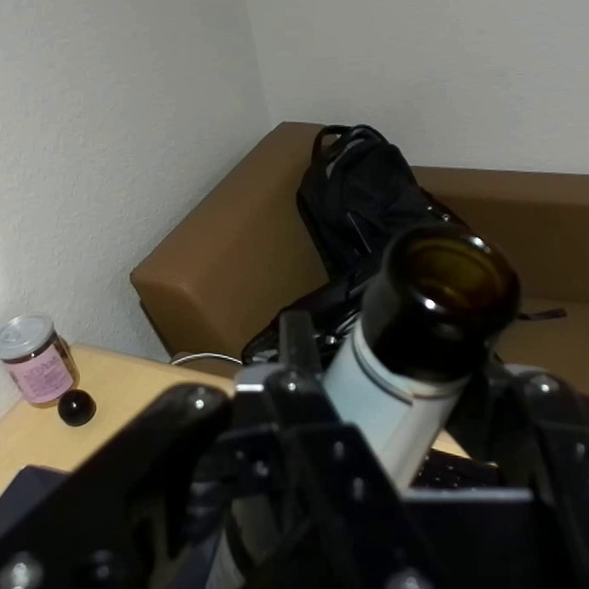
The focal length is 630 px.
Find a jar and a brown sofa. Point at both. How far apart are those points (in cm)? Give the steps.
Jar: pixel (44, 372), depth ≈ 87.2 cm
Brown sofa: pixel (551, 214), depth ≈ 120.7 cm
Offset in the image plane ≈ 90.4 cm
Depth offset = 120.7 - 87.2 = 33.5 cm
Total distance = sqrt(offset in the image plane^2 + depth offset^2) = sqrt(90.4^2 + 33.5^2) = 96.4 cm
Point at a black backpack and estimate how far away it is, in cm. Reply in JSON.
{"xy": [360, 188], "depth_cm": 113.3}
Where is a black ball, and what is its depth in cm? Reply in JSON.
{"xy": [76, 407], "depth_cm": 86.1}
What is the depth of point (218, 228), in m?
1.062
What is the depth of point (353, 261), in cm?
111.2
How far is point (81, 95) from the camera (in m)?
0.970
